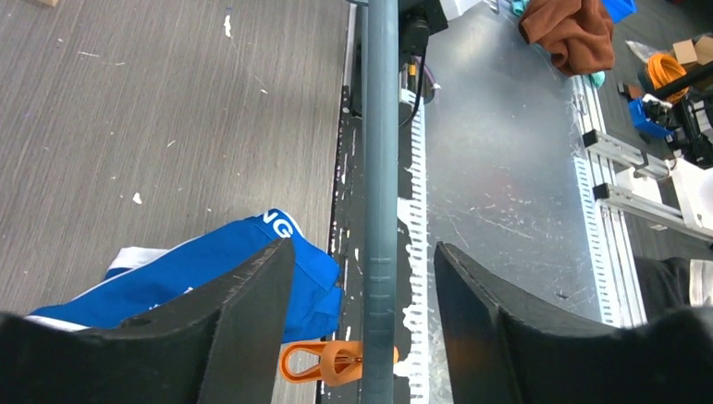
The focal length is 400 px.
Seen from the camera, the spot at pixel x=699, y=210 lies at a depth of 0.789 m.
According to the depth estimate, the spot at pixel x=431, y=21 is 0.450 m from the camera.
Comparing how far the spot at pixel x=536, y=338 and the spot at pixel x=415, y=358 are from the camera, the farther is the spot at pixel x=415, y=358.
